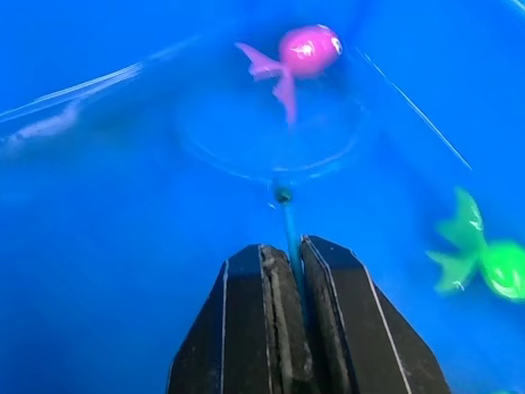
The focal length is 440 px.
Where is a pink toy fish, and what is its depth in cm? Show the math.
Pixel: (311, 48)
Edges: (273, 77), (331, 32)
Apparent size = sqrt((331 - 273)^2 + (77 - 32)^2) = 73 px
True size: about 2.6 cm
Depth = focal length * true size / apparent size = 440 * 2.6 / 73 = 15.7 cm
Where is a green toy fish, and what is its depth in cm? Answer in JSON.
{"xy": [515, 275], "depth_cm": 13.1}
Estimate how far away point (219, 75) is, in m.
0.16
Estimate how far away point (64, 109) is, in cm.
15.0
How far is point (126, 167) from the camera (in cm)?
14.8
